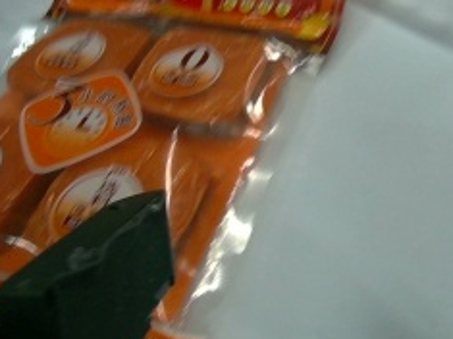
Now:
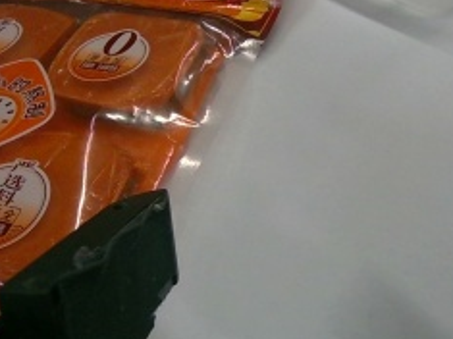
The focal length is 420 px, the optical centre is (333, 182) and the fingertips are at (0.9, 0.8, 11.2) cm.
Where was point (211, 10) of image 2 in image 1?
[273, 28]
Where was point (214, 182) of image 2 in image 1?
[280, 190]
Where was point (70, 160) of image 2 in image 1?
[155, 168]
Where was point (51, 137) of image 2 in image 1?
[138, 146]
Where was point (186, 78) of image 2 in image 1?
[254, 92]
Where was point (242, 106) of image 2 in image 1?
[305, 120]
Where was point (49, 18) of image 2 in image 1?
[128, 33]
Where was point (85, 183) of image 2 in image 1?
[170, 190]
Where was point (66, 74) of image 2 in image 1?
[148, 87]
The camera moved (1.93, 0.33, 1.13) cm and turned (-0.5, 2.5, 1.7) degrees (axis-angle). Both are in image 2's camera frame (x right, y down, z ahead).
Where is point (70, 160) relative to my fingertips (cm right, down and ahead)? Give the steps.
In image 1: (155, 168)
Lens distortion: small
Corrected for the turn = (155, 168) rotated by (0.5, -2.5, -1.7) degrees = (133, 170)
Parallax in x = 133 − 70 = 63 px
Pixels from centre = 133 − 333 = -200 px
Depth = (focal length × move right − pixels from centre × move ahead) / parallax = (420 × 1.93 − (-200) × 1.13) / 63 = (810.6 − (-226)) / 63 = 1036.6 / 63 = 16.5 cm
Right of the camera = (x − centre x) × depth / focal length = (70 − 333) × 16.5 / 420 = -10.3 cm
Down from the camera = (y − centre y) × depth / focal length = (160 − 182) × 16.5 / 420 = -0.9 cm
Offset = (right, down, depth) − fingertips = (-10.3, -0.9, 16.5) − (0.9, 0.8, 11.2) = (-11.2, -1.7, 5.3) cm
Would the fingertips close on that exact spot? no
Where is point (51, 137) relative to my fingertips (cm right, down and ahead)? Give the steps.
In image 1: (138, 146)
Lens distortion: small
Corrected for the turn = (138, 146) rotated by (0.5, -2.5, -1.7) degrees = (114, 148)
Parallax in x = 114 − 51 = 63 px
Pixels from centre = 114 − 333 = -219 px
Depth = (focal length × move right − pixels from centre × move ahead) / parallax = (420 × 1.93 − (-219) × 1.13) / 63 = (810.6 − (-247.47)) / 63 = 1058.07 / 63 = 16.8 cm
Right of the camera = (x − centre x) × depth / focal length = (51 − 333) × 16.8 / 420 = -11.3 cm
Down from the camera = (y − centre y) × depth / focal length = (137 − 182) × 16.8 / 420 = -1.8 cm
Offset = (right, down, depth) − fingertips = (-11.3, -1.8, 16.8) − (0.9, 0.8, 11.2) = (-12.2, -2.6, 5.6) cm
Would the fingertips close on that exact spot? no
